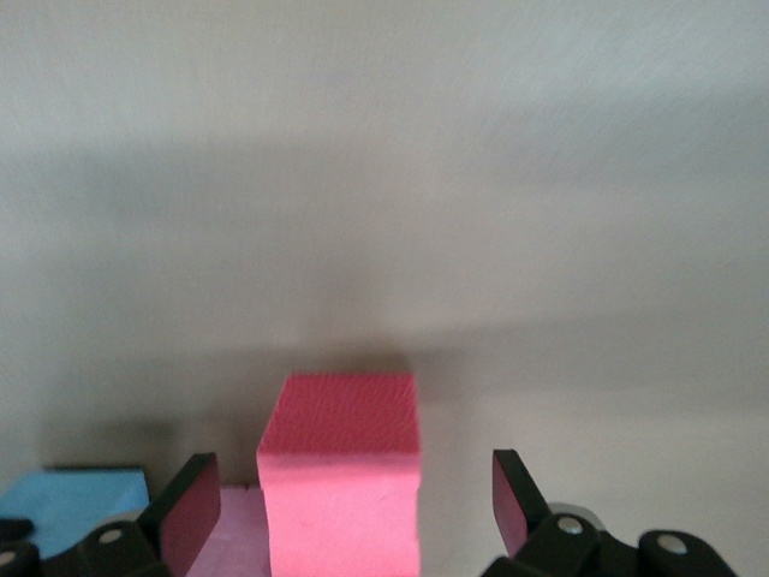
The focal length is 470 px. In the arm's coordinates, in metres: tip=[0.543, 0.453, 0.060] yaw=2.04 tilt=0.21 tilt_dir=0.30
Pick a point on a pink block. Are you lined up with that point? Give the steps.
Pink block: at (340, 451)
Going straight down, the gripper lands at: (356, 459)
Error right in the picture ≈ -0.006 m
Error up in the picture ≈ 0.006 m
Picture right, in the arm's axes = (cos(yaw), sin(yaw)) = (cos(2.04), sin(2.04)) = (-0.452, 0.892)
Picture up, in the arm's axes = (-sin(yaw), cos(yaw)) = (-0.892, -0.452)
Move = error right × picture right + error up × picture up = -0.006 × (-0.452, 0.892) + 0.006 × (-0.892, -0.452) = (-0.003, -0.008) m
Target = tip + move = (0.543, 0.453) + (-0.003, -0.008) = (0.540, 0.445) m
Length of the move = √((-0.003)² + (-0.008)²) = 0.009 m
Lined up (within 0.02 m)? 0.009 < 0.02, so yes
